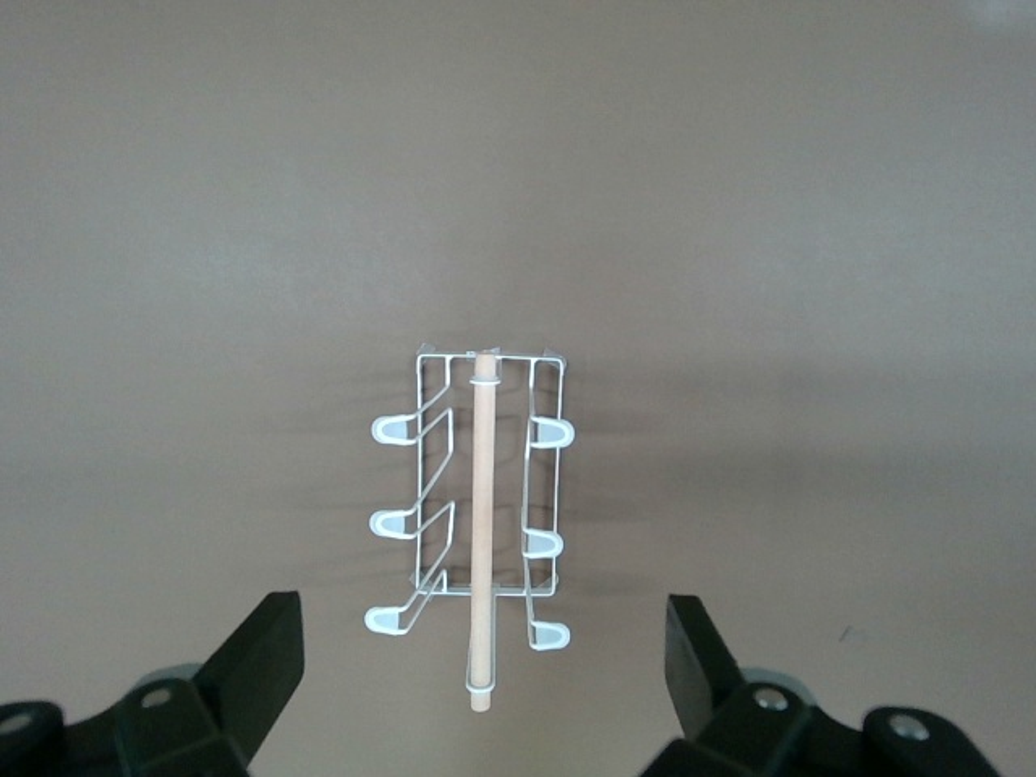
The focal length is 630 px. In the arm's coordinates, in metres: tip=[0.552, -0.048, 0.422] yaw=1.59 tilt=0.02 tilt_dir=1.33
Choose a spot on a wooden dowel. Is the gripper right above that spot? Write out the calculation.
Wooden dowel: at (483, 429)
Where the gripper would land: (503, 420)
Gap right in the picture ≈ -0.011 m
Gap up in the picture ≈ 0.017 m
Picture right, in the arm's axes = (cos(yaw), sin(yaw)) = (cos(1.59), sin(1.59)) = (-0.019, 1.000)
Picture up, in the arm's axes = (-sin(yaw), cos(yaw)) = (-1.000, -0.019)
Move = gap right × picture right + gap up × picture up = -0.011 × (-0.019, 1.000) + 0.017 × (-1.000, -0.019) = (-0.017, -0.011) m
Goal = tip + move = (0.552, -0.048) + (-0.017, -0.011) = (0.535, -0.059) m
Length of the move = √((-0.017)² + (-0.011)²) = 0.02025 m
Lined up (within 0.02 m)? 0.02025 ≥ 0.02, so no
